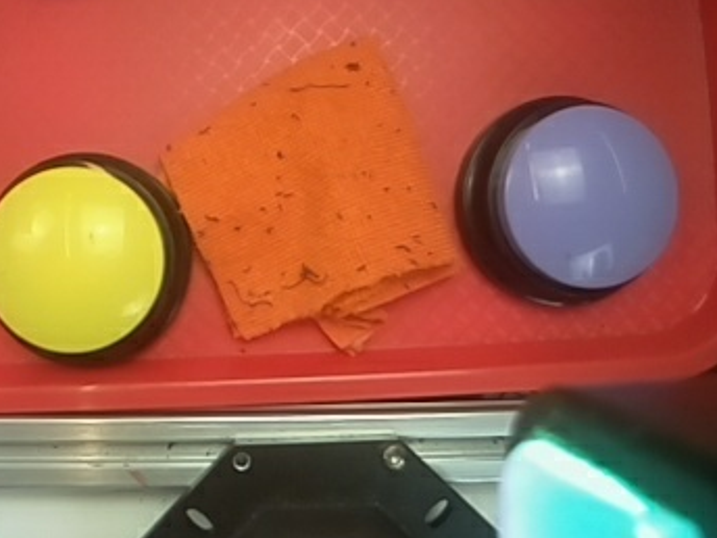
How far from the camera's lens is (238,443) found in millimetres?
274

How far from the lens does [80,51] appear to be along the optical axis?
0.881ft

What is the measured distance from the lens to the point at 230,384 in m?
0.270

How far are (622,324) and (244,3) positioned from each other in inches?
8.13

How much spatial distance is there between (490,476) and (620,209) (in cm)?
11.7

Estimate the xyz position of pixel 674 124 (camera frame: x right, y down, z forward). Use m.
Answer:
(0.135, -0.062, 0.307)

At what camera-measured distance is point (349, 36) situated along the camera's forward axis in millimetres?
285

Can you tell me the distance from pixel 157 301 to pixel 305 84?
10.3 cm

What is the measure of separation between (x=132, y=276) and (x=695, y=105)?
247mm

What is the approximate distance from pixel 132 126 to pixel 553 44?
0.590 ft

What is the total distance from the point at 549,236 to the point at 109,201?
6.48 inches

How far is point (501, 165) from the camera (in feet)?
0.889

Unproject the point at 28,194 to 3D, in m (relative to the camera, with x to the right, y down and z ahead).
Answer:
(-0.119, -0.027, 0.236)

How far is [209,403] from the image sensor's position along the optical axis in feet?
0.888

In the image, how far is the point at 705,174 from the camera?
1.015 ft

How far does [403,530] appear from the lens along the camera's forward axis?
10.24 inches

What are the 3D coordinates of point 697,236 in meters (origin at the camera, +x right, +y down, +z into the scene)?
(0.144, -0.014, 0.308)

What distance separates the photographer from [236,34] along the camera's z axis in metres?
0.278
